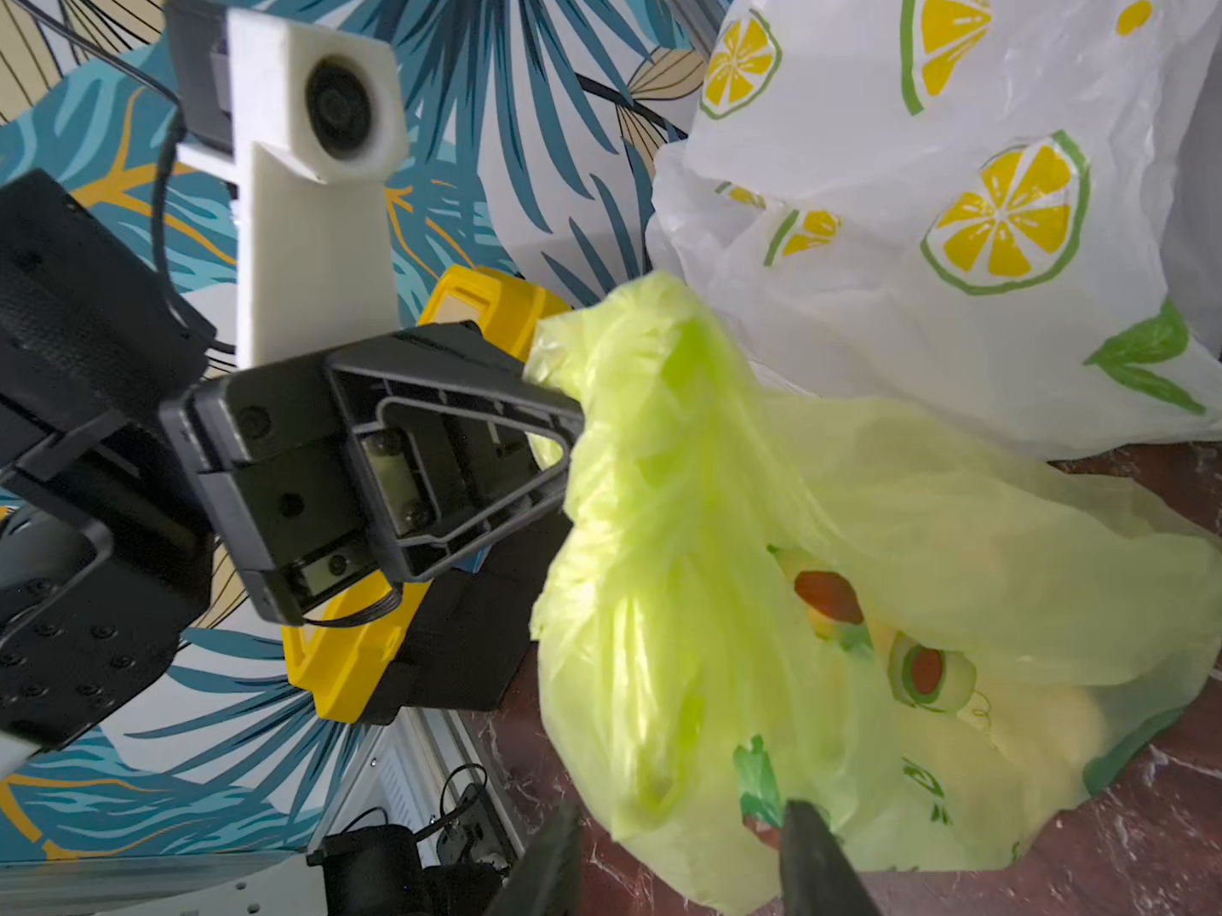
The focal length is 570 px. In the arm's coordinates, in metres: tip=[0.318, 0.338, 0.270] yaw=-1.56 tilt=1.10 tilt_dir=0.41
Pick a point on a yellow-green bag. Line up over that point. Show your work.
Yellow-green bag: at (777, 654)
Where the gripper would land: (763, 833)
Offset right in the picture ≈ 0.008 m
Offset up in the picture ≈ 0.031 m
Picture right, in the arm's axes = (cos(yaw), sin(yaw)) = (cos(-1.56), sin(-1.56)) = (0.011, -1.000)
Picture up, in the arm's axes = (-sin(yaw), cos(yaw)) = (1.000, 0.011)
Move = offset right × picture right + offset up × picture up = 0.008 × (0.011, -1.000) + 0.031 × (1.000, 0.011) = (0.031, -0.008) m
Goal = tip + move = (0.318, 0.338) + (0.031, -0.008) = (0.349, 0.330) m
Distance to move = √(0.031² + (-0.008)²) = 0.032 m
Lined up before moving (within 0.02 m)? 0.032 ≥ 0.02, so no
